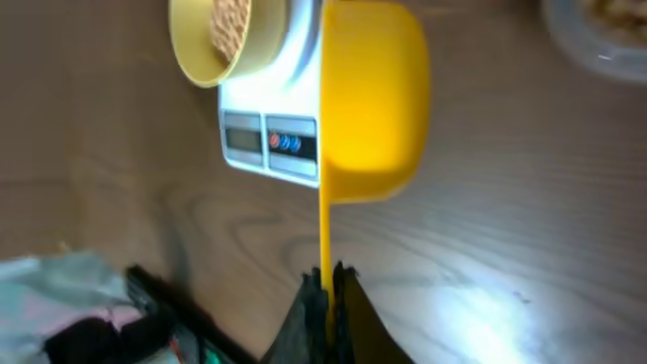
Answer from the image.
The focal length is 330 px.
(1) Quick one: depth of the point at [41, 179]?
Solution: 0.812m
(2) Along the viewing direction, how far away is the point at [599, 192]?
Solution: 0.179m
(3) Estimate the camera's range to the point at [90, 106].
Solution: 0.726m
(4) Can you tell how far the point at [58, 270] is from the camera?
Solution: 0.873m
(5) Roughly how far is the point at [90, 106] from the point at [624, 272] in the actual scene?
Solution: 0.899m
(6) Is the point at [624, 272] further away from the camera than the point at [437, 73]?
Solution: no
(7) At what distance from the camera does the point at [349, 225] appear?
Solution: 0.295m
